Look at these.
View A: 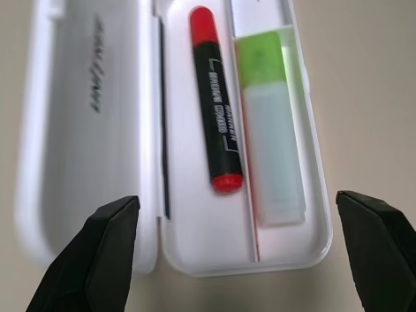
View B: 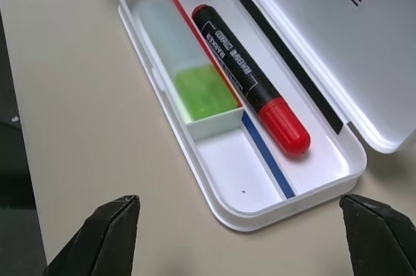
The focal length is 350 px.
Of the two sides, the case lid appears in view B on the right.
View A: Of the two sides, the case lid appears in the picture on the left.
